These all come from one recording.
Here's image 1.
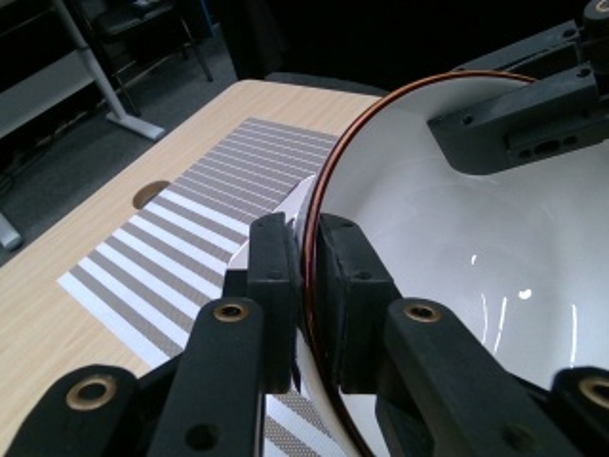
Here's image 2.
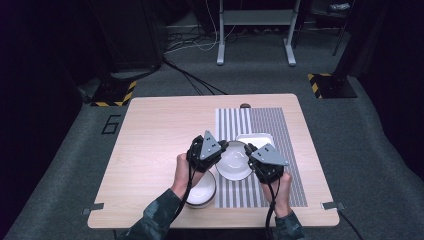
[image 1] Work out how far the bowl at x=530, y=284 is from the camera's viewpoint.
Estimated at 154 millimetres.
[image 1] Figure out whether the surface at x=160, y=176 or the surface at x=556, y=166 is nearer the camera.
The nearer one is the surface at x=556, y=166.
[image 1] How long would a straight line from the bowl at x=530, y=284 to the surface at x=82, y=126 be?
Around 2431 millimetres, point to point.
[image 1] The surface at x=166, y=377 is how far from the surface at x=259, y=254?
It's about 31 millimetres.
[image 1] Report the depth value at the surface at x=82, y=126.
Somewhere near 2136 millimetres.
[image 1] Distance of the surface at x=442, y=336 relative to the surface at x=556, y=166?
They're about 91 millimetres apart.
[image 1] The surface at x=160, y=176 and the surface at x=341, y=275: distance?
Close to 453 millimetres.
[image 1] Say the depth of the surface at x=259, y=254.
About 85 millimetres.
